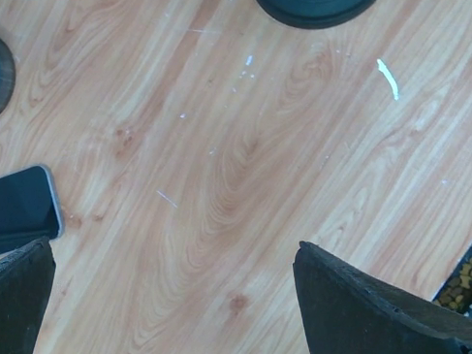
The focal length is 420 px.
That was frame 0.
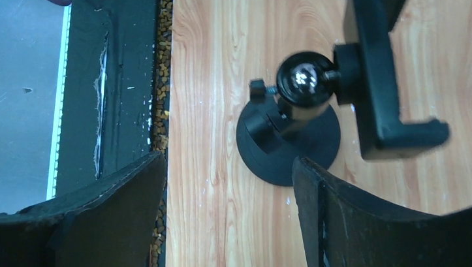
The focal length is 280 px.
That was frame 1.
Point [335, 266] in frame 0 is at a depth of 11.8 centimetres.
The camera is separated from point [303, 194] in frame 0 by 34.0 centimetres.
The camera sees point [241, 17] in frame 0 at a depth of 35.5 centimetres.
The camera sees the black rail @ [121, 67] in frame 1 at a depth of 35.3 centimetres.
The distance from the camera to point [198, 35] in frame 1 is 34.4 centimetres.
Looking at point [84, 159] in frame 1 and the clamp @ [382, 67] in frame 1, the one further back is point [84, 159] in frame 1.
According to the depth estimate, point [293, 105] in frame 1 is 12.3 centimetres from the camera.
